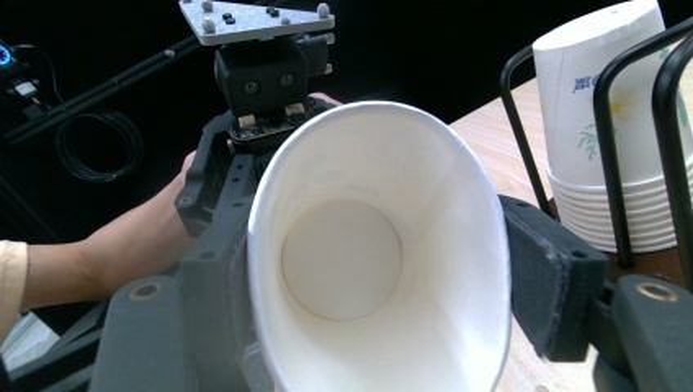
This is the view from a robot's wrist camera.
Q1. Let me know the depth of the spot at pixel x=102, y=185. Use centimetres. Format: JSON
A1. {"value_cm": 102.8}

Q2. Are the camera and the spot at pixel x=507, y=82 separated by more than 11 centimeters? Format: JSON
A2. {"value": true}

Q3. which of the spot at pixel x=255, y=231 and the cup at x=368, y=245 does the camera see from farther away
Format: JSON
A3. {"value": "cup at x=368, y=245"}

Q4. Find the depth of the spot at pixel x=301, y=49. Use centimetres. Format: JSON
A4. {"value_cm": 19.9}

Q5. Is the gap between the camera and the spot at pixel x=494, y=262 smaller than 5 centimeters? Format: JSON
A5. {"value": false}

Q6. How far apart, point to point, are the spot at pixel x=424, y=278 and the cup at x=368, y=245 (centimetres)? Format: JSON
A6. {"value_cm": 2.7}

Q7. From where the camera stands, is the spot at pixel x=424, y=278 or the spot at pixel x=123, y=240 closer? Format: JSON
A7. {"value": "spot at pixel x=424, y=278"}

Q8. I'm wondering how far the spot at pixel x=494, y=262 is from the spot at pixel x=102, y=185. Use centimetres. Format: JSON
A8. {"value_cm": 120.2}

